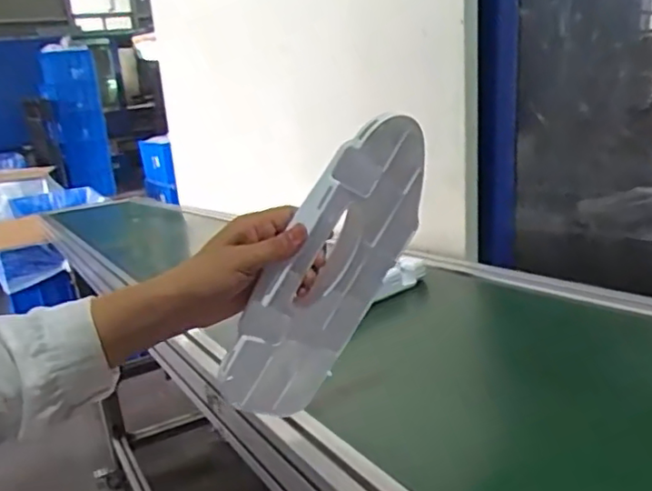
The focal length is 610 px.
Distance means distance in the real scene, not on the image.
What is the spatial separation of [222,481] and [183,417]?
0.40 m

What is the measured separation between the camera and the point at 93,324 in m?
0.45

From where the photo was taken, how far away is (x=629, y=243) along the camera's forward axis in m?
1.08

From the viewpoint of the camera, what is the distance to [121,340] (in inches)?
17.93

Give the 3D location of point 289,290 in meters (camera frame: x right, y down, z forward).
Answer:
(-0.029, 0.036, 0.483)

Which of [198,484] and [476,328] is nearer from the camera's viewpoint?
[476,328]

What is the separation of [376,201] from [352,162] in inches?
1.82

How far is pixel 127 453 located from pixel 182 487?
24.6 cm

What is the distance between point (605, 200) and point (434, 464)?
939mm

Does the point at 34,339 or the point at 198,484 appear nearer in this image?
the point at 34,339

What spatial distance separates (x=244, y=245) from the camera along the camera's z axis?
0.46 metres

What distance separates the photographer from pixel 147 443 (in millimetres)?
2438

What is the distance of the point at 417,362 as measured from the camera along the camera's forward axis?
0.72 m

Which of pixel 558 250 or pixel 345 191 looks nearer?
pixel 345 191

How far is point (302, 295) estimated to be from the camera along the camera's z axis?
49.2 centimetres

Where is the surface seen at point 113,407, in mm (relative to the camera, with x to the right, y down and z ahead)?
(-828, 630, 2344)

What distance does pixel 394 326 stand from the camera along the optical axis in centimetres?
83.5

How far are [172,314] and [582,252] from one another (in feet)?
2.95

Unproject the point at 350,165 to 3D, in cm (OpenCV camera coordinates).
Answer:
(1.8, -6.2, 47.4)

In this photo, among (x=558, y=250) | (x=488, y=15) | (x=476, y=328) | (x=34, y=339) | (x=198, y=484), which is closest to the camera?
(x=34, y=339)

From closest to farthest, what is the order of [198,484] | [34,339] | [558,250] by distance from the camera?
1. [34,339]
2. [558,250]
3. [198,484]

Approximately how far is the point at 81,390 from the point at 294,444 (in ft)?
0.64

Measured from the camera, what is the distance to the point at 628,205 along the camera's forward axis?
1292 millimetres
